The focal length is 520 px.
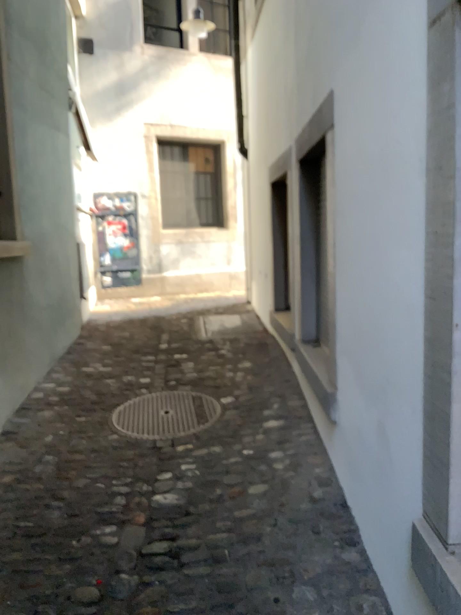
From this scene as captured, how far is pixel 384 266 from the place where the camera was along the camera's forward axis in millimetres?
1519

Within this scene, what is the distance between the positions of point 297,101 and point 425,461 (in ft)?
7.72

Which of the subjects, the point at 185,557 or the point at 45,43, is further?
the point at 45,43

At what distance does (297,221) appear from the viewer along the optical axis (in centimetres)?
342

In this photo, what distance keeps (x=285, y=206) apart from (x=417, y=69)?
2.81m

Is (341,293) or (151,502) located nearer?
(341,293)

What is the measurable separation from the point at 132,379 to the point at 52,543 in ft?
6.18

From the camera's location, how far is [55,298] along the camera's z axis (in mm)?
4273

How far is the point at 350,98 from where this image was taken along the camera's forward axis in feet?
6.03

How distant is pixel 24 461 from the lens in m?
2.66

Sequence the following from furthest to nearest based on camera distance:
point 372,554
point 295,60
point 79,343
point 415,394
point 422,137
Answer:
point 79,343, point 295,60, point 372,554, point 415,394, point 422,137

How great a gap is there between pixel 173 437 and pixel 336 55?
208 cm

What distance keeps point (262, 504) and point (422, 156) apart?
1597 mm

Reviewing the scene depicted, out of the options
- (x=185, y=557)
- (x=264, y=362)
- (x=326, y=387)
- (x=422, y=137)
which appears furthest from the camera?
(x=264, y=362)

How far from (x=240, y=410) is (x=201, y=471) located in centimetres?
72

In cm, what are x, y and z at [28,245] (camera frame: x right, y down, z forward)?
(-137, -41, 348)

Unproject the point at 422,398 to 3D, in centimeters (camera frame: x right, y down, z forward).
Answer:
(46, 22, 124)

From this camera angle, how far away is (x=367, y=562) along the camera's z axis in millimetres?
1805

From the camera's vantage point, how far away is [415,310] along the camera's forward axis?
1287 millimetres

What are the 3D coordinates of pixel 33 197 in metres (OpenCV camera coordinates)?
(-1.50, -0.83, 3.92)

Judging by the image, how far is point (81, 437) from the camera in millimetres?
2932

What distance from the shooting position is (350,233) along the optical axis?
1910 millimetres

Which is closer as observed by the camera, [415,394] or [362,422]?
[415,394]
